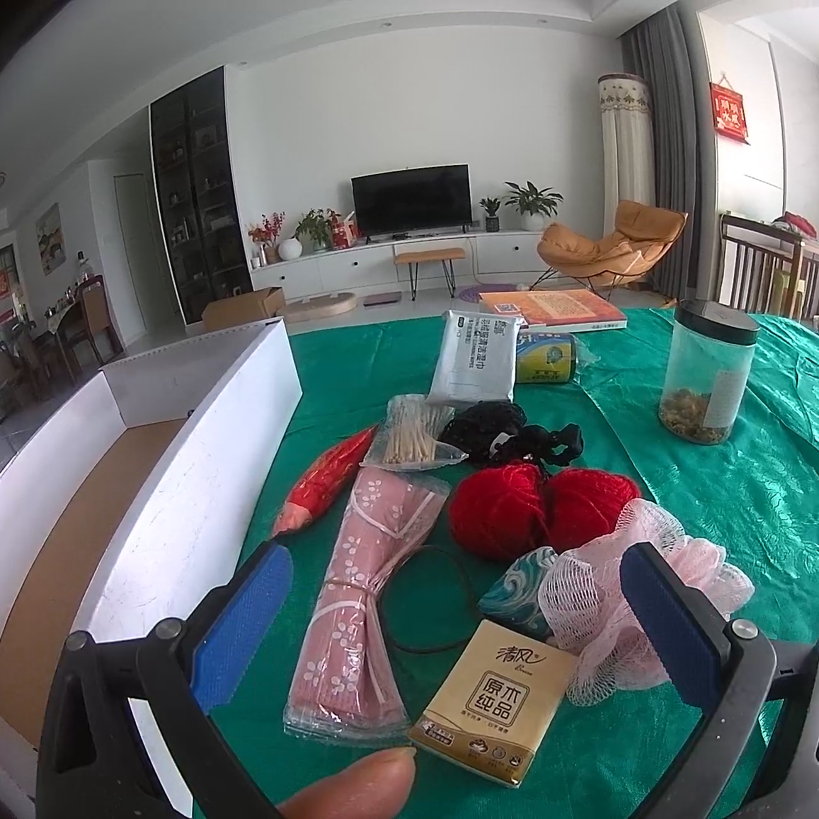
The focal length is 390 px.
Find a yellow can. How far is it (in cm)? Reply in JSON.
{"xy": [545, 359], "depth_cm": 39.1}
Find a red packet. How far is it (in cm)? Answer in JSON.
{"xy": [330, 480], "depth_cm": 28.2}
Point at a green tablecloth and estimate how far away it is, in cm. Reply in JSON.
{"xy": [763, 503], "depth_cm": 24.0}
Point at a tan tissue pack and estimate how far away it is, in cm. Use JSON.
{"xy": [492, 699], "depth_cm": 14.2}
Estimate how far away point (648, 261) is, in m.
1.813
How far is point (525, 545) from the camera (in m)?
0.211
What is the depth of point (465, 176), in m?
2.390
